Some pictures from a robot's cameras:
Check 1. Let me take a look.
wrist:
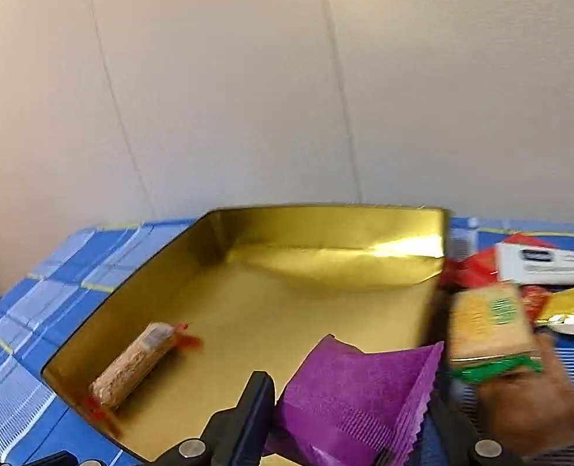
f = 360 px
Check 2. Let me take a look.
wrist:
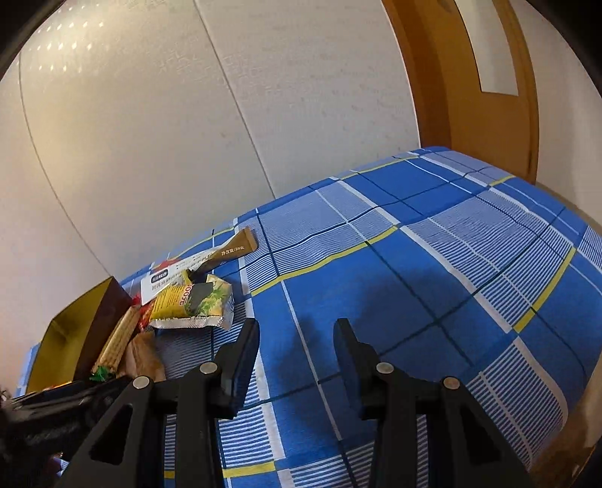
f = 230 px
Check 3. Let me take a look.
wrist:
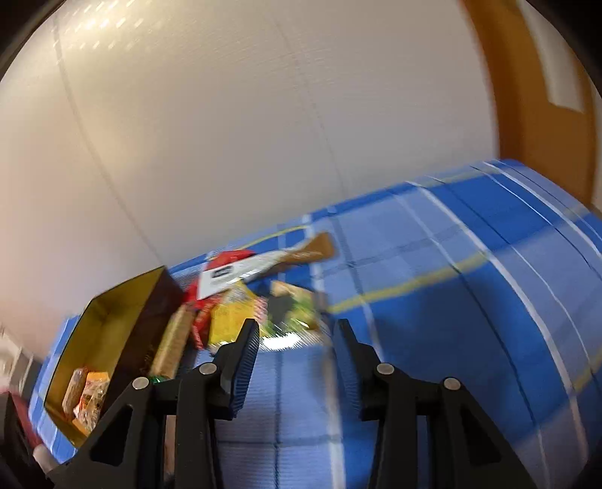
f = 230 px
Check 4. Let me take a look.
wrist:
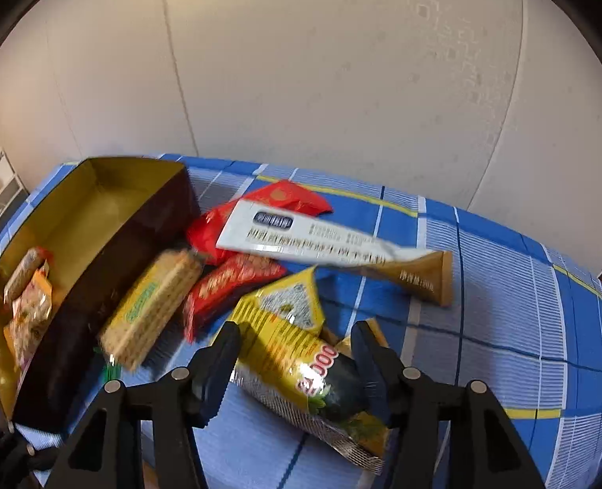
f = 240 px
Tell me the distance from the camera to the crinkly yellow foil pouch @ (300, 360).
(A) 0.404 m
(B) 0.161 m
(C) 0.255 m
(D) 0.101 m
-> (D) 0.101 m
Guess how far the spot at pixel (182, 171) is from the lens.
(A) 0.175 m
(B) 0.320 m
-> (A) 0.175 m
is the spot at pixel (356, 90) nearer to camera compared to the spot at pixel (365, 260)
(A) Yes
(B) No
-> (B) No
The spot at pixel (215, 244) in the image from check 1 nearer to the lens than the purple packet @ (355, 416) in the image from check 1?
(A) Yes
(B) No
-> (B) No
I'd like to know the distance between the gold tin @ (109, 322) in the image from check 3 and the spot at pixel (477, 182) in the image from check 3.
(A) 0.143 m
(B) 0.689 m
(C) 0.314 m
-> (B) 0.689 m
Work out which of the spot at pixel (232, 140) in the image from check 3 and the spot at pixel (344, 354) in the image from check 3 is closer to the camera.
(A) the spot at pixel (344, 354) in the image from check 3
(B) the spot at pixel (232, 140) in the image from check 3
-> (A) the spot at pixel (344, 354) in the image from check 3
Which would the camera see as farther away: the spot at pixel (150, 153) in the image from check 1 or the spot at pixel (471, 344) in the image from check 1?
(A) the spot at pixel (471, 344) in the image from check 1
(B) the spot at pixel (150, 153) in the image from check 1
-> (B) the spot at pixel (150, 153) in the image from check 1
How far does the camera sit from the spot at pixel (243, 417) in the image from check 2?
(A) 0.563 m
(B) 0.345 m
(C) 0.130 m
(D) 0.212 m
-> (C) 0.130 m
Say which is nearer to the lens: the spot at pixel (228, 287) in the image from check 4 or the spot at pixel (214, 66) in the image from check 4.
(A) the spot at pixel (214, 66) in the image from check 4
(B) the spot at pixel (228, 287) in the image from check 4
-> (B) the spot at pixel (228, 287) in the image from check 4
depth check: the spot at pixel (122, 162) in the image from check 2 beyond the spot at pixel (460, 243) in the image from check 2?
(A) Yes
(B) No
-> (A) Yes
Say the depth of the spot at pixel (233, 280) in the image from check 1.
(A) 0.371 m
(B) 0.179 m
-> (A) 0.371 m
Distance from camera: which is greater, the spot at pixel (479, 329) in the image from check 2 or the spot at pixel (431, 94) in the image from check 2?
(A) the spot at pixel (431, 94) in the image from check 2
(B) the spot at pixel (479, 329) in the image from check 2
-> (A) the spot at pixel (431, 94) in the image from check 2
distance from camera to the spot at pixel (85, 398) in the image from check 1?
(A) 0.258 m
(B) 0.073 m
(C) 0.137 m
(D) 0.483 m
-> (A) 0.258 m
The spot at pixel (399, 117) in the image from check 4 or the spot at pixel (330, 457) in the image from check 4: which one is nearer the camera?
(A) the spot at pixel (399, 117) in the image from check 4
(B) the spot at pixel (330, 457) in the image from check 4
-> (B) the spot at pixel (330, 457) in the image from check 4
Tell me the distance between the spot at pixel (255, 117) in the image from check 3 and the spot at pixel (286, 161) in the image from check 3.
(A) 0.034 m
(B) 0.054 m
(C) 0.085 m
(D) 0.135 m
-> (C) 0.085 m
